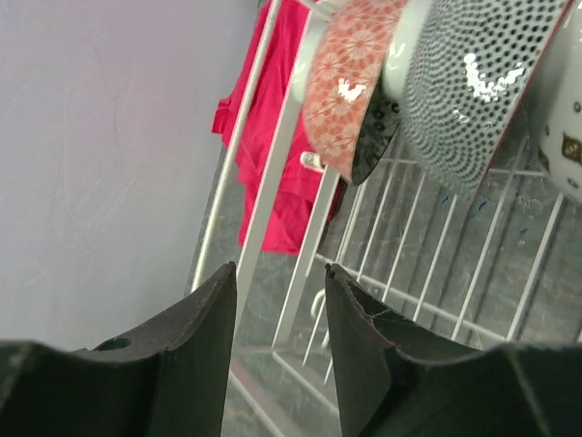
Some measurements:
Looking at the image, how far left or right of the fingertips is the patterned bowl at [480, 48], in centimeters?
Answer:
6.4 cm right
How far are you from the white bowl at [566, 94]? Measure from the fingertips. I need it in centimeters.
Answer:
11.0 cm
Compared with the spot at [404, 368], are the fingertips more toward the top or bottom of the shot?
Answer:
top
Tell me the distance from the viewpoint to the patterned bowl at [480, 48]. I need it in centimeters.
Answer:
12.0 cm
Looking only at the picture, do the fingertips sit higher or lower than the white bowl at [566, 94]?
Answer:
lower
